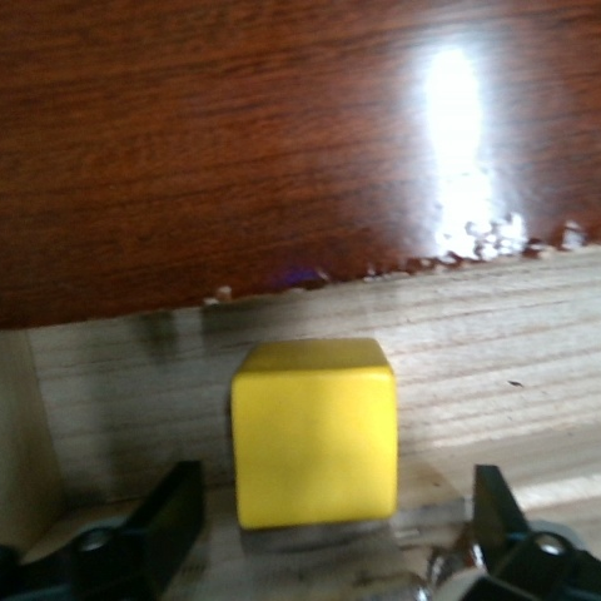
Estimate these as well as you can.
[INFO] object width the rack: Not in the image
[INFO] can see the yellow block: True
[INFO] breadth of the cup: Cup not found
